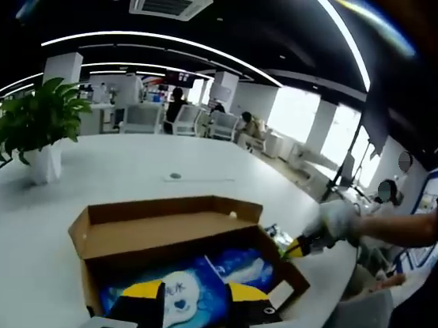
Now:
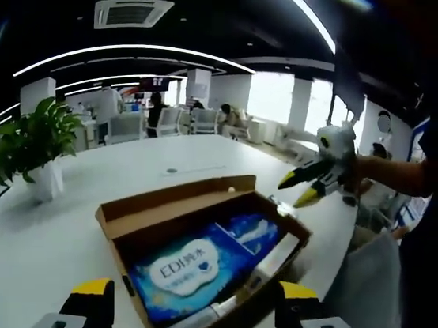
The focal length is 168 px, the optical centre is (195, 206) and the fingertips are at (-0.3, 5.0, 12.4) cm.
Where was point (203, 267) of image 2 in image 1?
[179, 305]
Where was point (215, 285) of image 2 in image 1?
[188, 327]
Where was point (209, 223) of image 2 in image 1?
[198, 255]
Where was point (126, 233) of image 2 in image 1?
[102, 255]
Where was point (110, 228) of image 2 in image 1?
[87, 242]
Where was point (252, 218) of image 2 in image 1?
[248, 255]
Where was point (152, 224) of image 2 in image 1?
[132, 250]
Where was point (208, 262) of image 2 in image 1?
[186, 301]
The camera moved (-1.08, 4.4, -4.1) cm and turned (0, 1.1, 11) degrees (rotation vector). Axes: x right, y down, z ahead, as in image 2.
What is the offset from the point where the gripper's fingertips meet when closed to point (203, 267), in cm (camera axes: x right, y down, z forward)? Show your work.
In image 1: (179, 305)
Lens distortion: too large to triangulate
Depth ≈ 23.7 cm
Right of the camera ≈ 1.2 cm
Down from the camera ≈ 9.0 cm
Offset = (right, down, depth) - fingertips = (1.2, 9.0, 23.7) - (-0.3, 5.0, 12.4) = (1.5, 4.0, 11.3) cm
Is that point where the fingertips would close? no
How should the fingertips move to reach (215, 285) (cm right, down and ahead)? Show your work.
In image 1: (188, 327)
Lens distortion: too large to triangulate
Depth ≈ 21.7 cm
Right of the camera ≈ 2.8 cm
Down from the camera ≈ 11.2 cm
Offset = (right, down, depth) - fingertips = (2.8, 11.2, 21.7) - (-0.3, 5.0, 12.4) = (3.1, 6.2, 9.3) cm
Is that point where the fingertips would close? no
